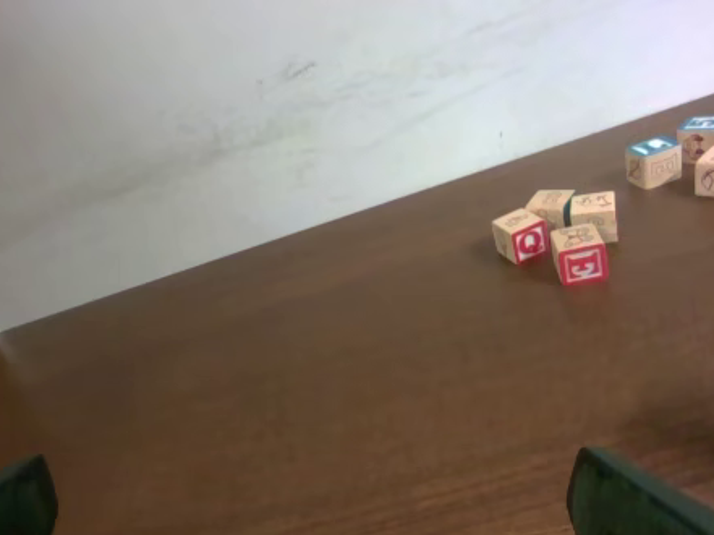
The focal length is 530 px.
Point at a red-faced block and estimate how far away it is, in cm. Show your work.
Position in the image: (578, 245)
Opposite edges: (576, 225), (583, 283)
Size in pixels = sqrt((583 - 576)^2 + (283 - 225)^2) = 58 px
True size ≈ 4.2 cm
Distance = focal length * true size / size in pixels = 530 * 4.2 / 58 = 38.4 cm
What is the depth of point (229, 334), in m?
0.494
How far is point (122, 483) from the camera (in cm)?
37.3
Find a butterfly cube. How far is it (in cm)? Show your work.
Position in the image: (654, 154)
Opposite edges: (646, 140), (661, 183)
Size in pixels = sqrt((661 - 646)^2 + (183 - 140)^2) = 46 px
True size ≈ 3.8 cm
Distance = focal length * true size / size in pixels = 530 * 3.8 / 46 = 43.8 cm
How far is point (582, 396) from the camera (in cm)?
29.6
